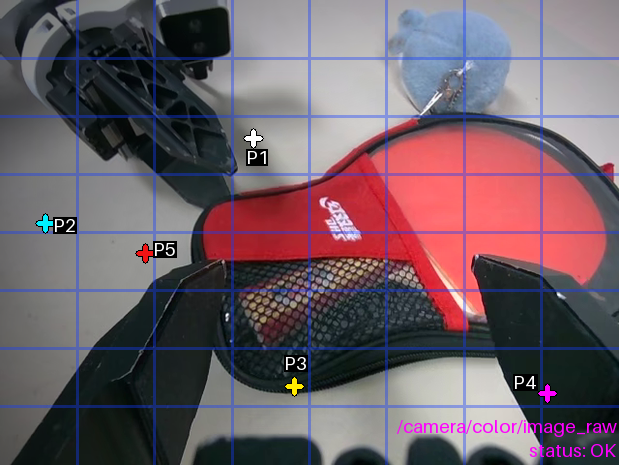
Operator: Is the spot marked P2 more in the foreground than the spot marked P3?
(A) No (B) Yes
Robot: A
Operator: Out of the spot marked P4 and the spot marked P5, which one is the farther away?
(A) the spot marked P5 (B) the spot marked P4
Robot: A
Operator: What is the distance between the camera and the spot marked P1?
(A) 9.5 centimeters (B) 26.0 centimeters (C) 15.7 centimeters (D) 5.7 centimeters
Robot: B
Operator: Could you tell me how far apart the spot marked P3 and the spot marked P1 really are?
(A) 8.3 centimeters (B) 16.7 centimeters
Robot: B
